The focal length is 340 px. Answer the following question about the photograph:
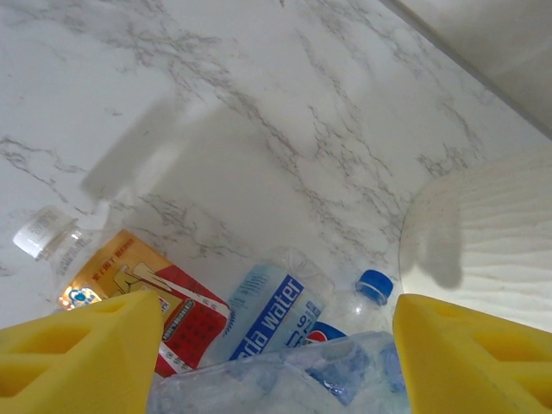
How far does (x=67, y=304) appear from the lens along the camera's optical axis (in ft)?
0.620

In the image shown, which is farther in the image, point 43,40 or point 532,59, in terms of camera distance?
point 532,59

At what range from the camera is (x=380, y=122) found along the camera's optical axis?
1.249 ft

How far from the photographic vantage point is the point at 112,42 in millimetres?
264

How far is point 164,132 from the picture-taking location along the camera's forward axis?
27.2 centimetres

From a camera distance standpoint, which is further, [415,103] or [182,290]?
[415,103]

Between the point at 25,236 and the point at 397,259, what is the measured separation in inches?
12.88

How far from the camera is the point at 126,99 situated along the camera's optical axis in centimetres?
26.2

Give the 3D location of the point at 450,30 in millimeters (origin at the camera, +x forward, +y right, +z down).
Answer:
(463, 244, -242)

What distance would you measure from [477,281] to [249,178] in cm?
21.1

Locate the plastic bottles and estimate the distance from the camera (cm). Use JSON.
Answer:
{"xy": [273, 315], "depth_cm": 23.1}

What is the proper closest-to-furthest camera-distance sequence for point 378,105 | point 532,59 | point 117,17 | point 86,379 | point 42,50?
point 86,379
point 42,50
point 117,17
point 378,105
point 532,59

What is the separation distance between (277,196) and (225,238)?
0.063 meters

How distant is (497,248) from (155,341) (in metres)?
0.272

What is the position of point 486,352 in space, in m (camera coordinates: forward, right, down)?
(0.065, 0.041, 0.029)

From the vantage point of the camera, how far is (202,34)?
0.298m

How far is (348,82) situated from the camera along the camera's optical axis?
1.207 ft

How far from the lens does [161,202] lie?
0.865ft
